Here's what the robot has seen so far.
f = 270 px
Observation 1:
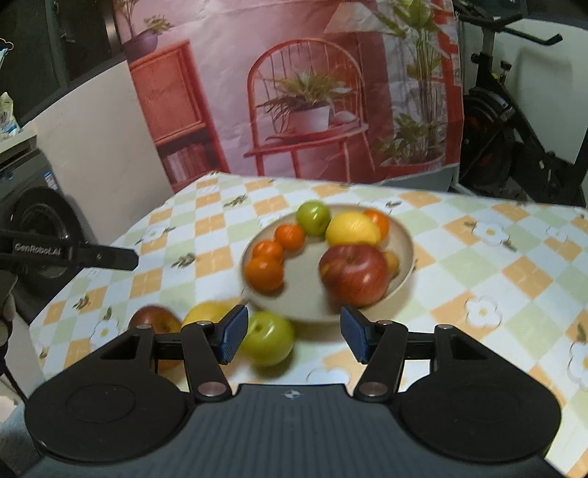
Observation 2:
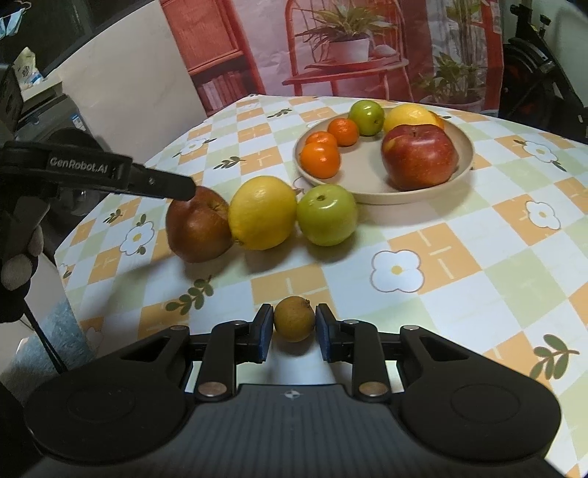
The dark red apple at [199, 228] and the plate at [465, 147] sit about 27.4 cm from each other.
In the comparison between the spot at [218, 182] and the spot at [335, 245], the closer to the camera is the spot at [335, 245].
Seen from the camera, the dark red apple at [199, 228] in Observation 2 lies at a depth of 20.8 cm.
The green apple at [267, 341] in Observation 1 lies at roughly 20.8 cm from the camera.
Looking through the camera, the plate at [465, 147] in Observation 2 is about 23.6 cm away.
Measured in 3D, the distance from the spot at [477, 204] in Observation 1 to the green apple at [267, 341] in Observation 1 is 37.3 cm.
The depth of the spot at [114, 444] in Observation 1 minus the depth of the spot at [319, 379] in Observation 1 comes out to -17.7 cm.
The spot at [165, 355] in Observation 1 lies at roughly 8.5 cm from the camera.
